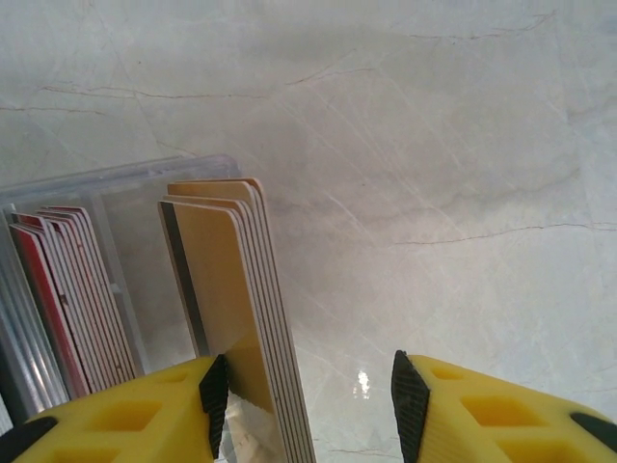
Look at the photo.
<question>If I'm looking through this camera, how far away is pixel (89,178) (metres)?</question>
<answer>0.133 metres</answer>
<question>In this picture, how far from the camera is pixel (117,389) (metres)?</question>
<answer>0.073 metres</answer>
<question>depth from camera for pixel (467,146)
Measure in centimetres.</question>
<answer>14.4 centimetres</answer>
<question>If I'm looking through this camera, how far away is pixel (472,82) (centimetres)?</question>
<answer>13.9 centimetres</answer>
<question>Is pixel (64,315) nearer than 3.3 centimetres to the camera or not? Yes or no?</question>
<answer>no</answer>
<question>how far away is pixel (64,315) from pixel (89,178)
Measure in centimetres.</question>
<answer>7.1 centimetres</answer>
